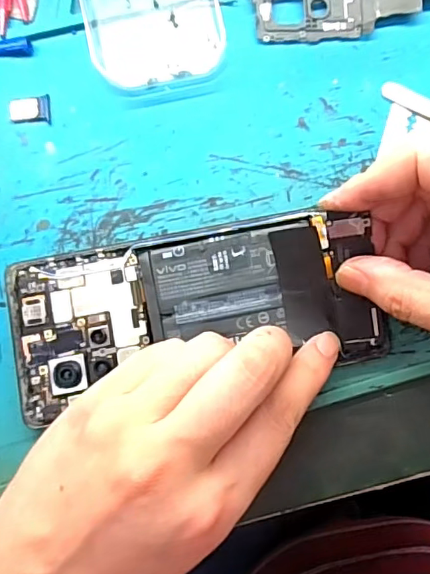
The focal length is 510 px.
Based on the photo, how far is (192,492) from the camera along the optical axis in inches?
6.70

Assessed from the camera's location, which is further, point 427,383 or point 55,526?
point 427,383

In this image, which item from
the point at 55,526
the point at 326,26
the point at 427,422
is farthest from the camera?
the point at 326,26

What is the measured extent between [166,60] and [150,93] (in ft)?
0.06

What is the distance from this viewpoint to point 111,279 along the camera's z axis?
0.793ft

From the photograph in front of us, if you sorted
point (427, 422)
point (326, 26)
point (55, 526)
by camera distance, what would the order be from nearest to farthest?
point (55, 526) → point (427, 422) → point (326, 26)

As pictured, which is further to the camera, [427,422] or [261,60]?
[261,60]

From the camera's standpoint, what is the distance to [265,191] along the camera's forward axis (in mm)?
245

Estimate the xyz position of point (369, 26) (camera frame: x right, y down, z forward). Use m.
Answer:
(0.078, -0.132, 0.246)

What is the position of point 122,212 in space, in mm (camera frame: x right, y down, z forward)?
(-42, -36, 251)

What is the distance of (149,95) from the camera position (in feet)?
0.84

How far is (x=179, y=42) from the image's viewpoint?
0.26 metres

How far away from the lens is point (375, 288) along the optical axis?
0.645 ft

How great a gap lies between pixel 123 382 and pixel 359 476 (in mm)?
116

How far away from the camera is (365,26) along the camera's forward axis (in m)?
0.25

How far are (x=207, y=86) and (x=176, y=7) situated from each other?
4.2cm

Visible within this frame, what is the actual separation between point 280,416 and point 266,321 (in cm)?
5.1

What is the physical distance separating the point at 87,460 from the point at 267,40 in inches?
8.12

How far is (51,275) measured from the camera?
0.804 feet

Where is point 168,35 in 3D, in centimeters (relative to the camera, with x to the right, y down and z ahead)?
(-2.2, -12.4, 25.5)

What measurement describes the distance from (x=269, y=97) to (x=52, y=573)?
216mm

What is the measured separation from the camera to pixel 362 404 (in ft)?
0.76
